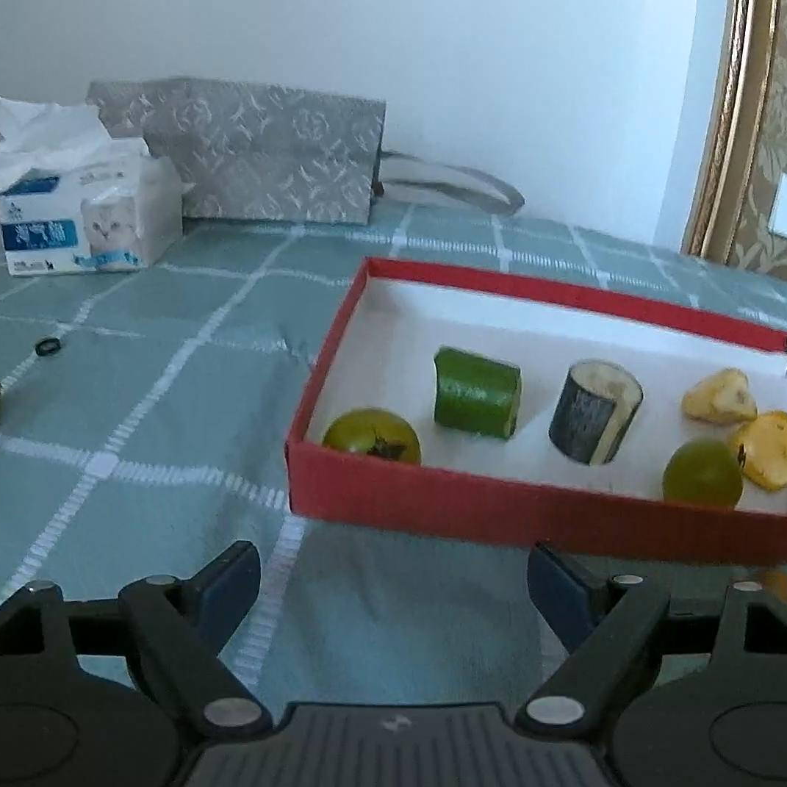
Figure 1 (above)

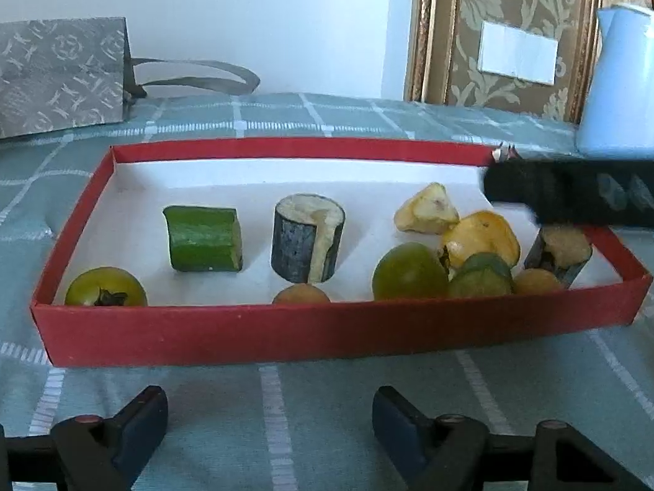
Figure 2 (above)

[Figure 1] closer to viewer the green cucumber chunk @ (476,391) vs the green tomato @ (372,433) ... the green tomato
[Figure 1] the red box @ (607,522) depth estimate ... 17.8 centimeters
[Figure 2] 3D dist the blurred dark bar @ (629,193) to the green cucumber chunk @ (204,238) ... 18.1 centimeters
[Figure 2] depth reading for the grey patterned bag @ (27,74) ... 41.2 centimeters
